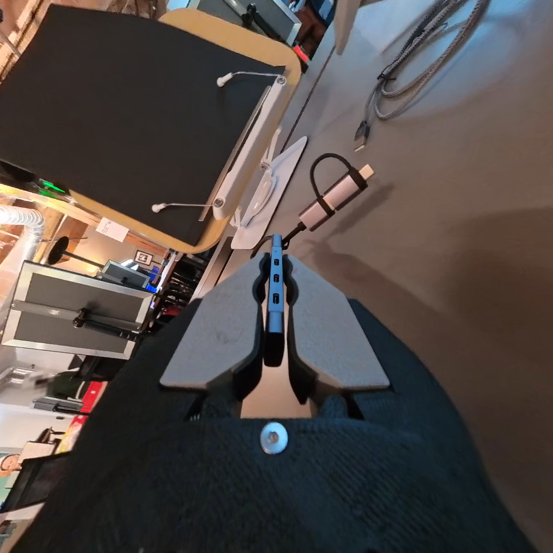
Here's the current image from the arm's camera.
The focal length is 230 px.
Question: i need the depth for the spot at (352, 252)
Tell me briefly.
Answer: Depth: 19 cm.

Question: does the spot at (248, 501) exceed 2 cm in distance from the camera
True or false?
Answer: True

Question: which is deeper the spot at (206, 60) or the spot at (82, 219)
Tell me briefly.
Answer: That would be the spot at (82, 219).

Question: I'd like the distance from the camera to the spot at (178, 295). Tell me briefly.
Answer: It's about 264 cm away.

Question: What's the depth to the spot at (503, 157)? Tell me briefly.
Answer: Depth: 13 cm.

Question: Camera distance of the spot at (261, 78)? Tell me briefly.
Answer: Its depth is about 33 cm.

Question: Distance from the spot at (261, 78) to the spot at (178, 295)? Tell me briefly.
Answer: My estimate is 260 cm.

